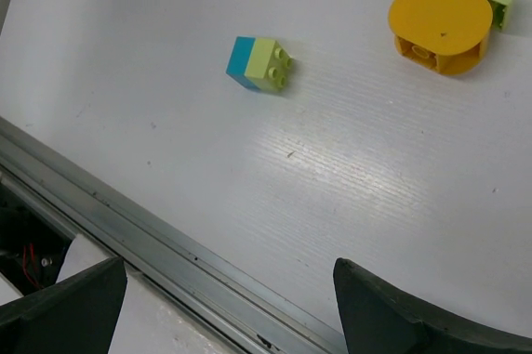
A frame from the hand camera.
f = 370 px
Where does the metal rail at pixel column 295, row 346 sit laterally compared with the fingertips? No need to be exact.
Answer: 5 cm right.
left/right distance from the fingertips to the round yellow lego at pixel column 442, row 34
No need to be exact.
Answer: 13 cm right.
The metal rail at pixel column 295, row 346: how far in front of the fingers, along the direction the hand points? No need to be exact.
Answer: Around 3 cm.
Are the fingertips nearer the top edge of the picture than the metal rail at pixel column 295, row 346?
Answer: Yes.
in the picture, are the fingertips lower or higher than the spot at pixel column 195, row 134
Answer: Lower.
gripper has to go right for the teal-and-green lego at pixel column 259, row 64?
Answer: Yes.
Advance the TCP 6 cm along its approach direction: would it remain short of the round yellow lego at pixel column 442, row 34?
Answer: Yes.
